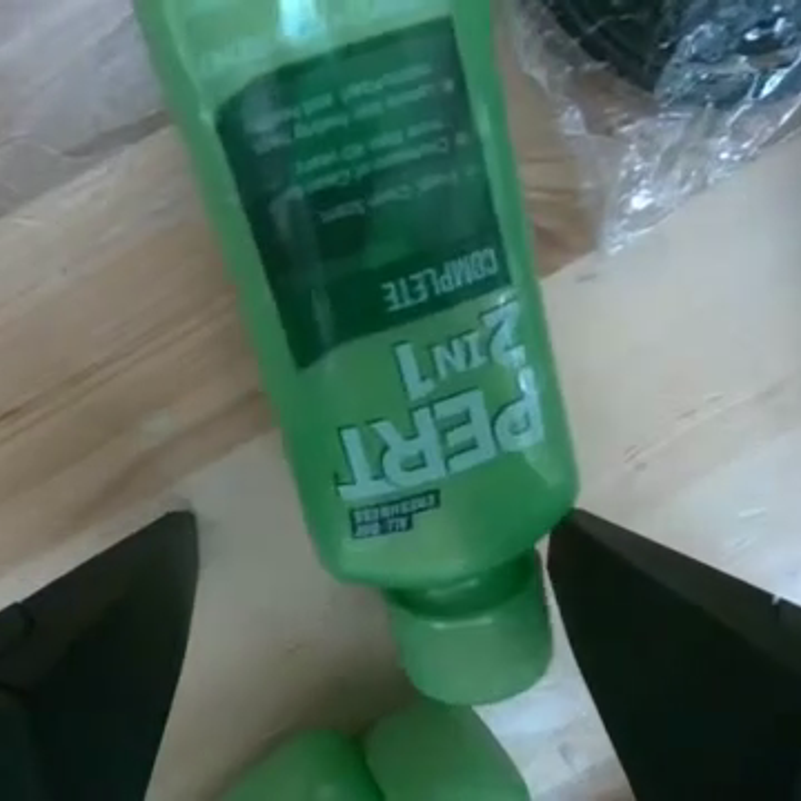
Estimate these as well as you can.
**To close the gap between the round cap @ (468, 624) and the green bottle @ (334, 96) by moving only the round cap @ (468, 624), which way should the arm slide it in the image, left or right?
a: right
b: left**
b

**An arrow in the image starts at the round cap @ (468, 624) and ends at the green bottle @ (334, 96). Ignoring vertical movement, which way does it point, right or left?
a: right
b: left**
b

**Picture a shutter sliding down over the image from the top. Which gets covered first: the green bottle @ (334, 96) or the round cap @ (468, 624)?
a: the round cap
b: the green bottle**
b

